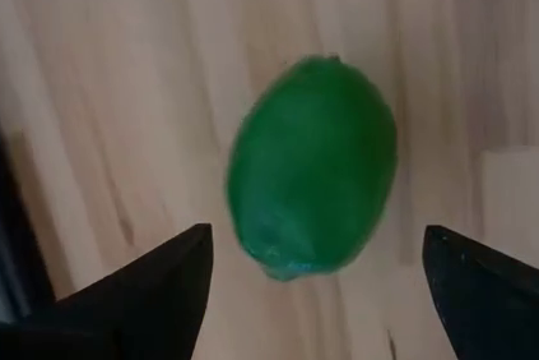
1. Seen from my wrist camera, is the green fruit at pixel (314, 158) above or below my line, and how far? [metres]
up by 0.014
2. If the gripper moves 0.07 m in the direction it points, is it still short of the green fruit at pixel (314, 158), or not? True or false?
false
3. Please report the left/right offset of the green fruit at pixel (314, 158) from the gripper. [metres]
left by 0.002
